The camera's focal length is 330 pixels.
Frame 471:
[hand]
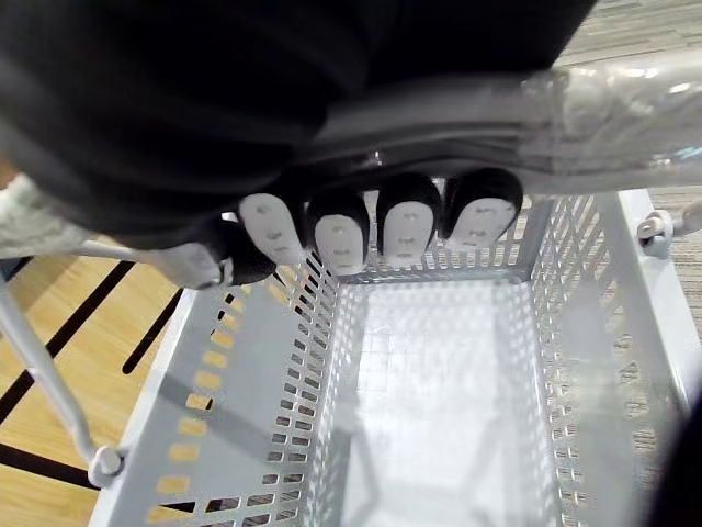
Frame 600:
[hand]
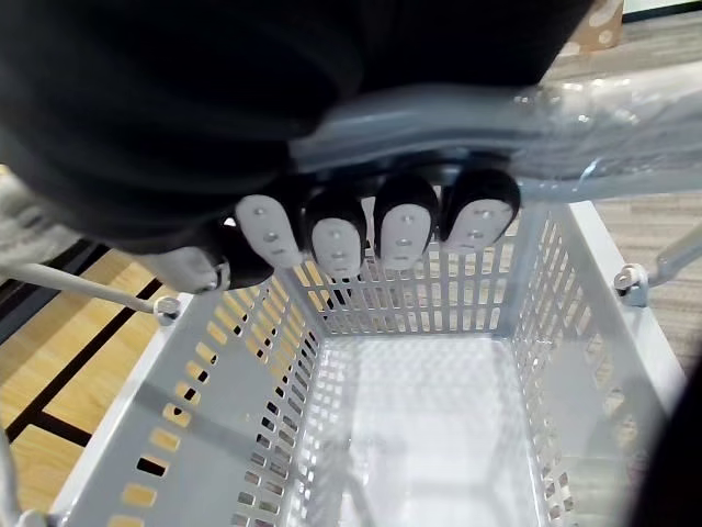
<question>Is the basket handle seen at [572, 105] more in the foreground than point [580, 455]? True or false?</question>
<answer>true</answer>
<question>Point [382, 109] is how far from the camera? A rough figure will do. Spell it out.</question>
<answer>seven centimetres</answer>
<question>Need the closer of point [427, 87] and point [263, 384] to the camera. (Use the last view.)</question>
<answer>point [427, 87]</answer>
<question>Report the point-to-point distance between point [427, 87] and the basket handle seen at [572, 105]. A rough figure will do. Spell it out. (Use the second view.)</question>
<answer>three centimetres</answer>
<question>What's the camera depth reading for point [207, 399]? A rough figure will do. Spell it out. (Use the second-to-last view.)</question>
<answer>twenty-one centimetres</answer>
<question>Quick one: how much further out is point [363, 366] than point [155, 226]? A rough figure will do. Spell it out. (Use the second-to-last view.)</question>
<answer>twenty-nine centimetres</answer>
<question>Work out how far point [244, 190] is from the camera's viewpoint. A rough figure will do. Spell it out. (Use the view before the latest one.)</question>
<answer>seven centimetres</answer>
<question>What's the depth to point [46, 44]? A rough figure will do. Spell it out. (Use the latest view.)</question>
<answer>four centimetres</answer>
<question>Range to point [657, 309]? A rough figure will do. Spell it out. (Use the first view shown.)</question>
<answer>eleven centimetres</answer>
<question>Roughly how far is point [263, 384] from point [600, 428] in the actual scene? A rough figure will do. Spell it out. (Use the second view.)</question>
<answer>twenty-three centimetres</answer>
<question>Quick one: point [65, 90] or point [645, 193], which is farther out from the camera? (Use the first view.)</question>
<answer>point [645, 193]</answer>
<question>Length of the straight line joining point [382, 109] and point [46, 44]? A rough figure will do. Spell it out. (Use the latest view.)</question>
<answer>five centimetres</answer>
